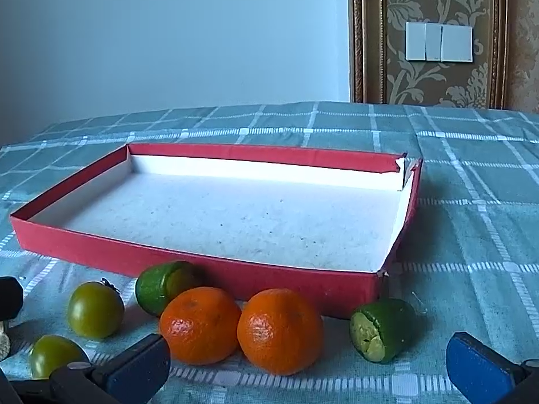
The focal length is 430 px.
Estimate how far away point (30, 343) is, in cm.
22.1
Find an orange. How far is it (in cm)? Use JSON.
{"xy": [280, 330], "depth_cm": 18.9}
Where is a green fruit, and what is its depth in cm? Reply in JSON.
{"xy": [96, 304], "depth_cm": 21.8}
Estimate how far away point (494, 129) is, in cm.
56.0
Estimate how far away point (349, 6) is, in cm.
78.2
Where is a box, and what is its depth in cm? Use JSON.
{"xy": [312, 222], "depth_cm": 33.7}
